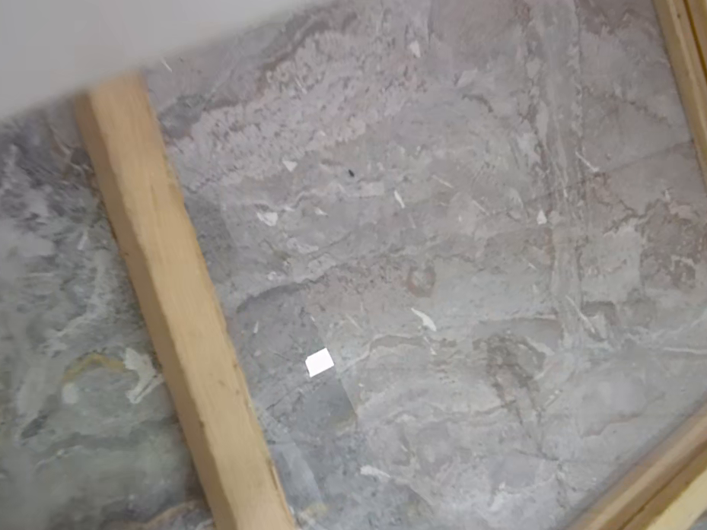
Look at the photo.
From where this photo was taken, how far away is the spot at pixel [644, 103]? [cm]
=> around 30.1 cm
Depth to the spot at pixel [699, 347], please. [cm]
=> around 29.2 cm
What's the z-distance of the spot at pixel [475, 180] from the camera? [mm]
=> around 219 mm
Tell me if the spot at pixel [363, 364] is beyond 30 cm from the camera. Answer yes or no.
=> no
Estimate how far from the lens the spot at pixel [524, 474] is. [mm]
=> around 207 mm
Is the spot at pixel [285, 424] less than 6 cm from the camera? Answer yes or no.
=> no
